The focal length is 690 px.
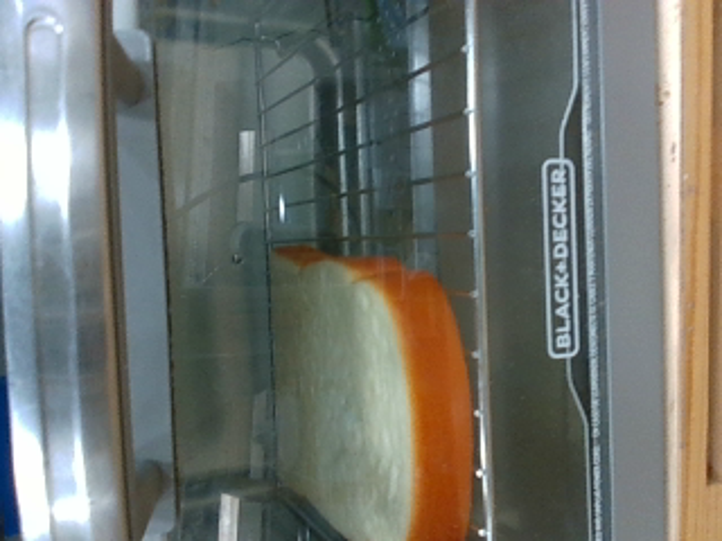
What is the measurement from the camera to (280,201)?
41.0 cm

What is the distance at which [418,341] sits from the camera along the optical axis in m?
0.204

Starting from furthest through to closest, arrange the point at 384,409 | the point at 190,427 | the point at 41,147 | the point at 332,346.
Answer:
the point at 190,427, the point at 332,346, the point at 384,409, the point at 41,147

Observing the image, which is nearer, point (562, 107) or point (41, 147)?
point (41, 147)

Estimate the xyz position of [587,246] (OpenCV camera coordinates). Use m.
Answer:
(0.070, -0.007, 0.227)

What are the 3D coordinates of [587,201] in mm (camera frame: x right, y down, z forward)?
(70, -22, 226)

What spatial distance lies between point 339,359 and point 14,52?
0.487 ft

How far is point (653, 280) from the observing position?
0.736ft

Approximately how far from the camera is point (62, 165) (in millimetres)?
130

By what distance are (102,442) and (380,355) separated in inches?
3.86

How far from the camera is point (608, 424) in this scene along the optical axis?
228 mm

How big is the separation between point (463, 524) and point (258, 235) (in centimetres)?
24.4

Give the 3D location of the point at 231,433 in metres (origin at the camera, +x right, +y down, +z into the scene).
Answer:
(-0.084, 0.097, 0.409)

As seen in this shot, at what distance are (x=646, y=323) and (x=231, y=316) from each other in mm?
252

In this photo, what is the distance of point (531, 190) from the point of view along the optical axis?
223 mm

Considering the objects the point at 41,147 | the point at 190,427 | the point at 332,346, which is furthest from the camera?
the point at 190,427

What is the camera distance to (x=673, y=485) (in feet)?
0.753

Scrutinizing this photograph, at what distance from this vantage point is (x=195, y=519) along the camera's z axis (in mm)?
391

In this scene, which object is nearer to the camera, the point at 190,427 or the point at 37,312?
the point at 37,312

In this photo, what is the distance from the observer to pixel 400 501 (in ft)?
0.692

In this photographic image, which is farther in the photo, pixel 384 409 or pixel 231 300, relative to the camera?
pixel 231 300

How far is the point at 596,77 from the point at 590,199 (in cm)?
3.9
